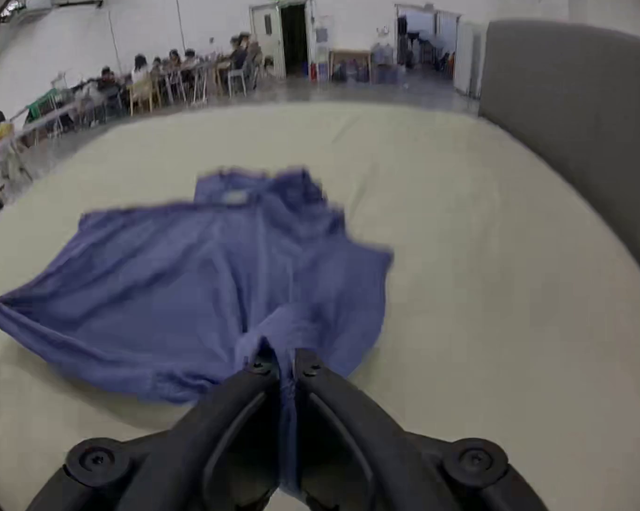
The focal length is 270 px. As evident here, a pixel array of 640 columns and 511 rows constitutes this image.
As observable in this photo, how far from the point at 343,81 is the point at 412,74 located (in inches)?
100.71

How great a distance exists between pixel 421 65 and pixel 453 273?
27.305 ft

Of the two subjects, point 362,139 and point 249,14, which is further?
point 249,14

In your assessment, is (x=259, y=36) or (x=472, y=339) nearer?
(x=472, y=339)

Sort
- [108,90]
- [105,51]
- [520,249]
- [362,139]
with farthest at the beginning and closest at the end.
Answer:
[105,51], [108,90], [362,139], [520,249]

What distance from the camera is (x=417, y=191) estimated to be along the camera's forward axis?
1.544 ft

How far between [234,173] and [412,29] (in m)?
7.984

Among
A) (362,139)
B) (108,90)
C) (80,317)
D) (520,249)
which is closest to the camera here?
(80,317)

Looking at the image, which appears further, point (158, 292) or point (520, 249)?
point (520, 249)

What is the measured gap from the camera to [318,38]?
502.6cm

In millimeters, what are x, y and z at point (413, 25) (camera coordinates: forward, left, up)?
(5068, -2754, 6030)

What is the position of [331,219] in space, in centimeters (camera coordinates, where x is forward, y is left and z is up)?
(36.9, -1.7, 5.0)

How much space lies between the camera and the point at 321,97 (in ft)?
13.284

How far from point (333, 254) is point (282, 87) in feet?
19.378

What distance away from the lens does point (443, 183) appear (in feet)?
1.633

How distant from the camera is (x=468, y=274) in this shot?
31.9 centimetres

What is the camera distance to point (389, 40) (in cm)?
507.0

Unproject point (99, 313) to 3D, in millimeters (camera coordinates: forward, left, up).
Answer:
(235, 256, -73)

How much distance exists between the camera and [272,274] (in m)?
0.294

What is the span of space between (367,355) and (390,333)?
1.50 inches

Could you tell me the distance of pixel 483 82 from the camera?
916 mm

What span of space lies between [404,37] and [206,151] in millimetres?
7714

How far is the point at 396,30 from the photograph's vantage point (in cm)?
485.8
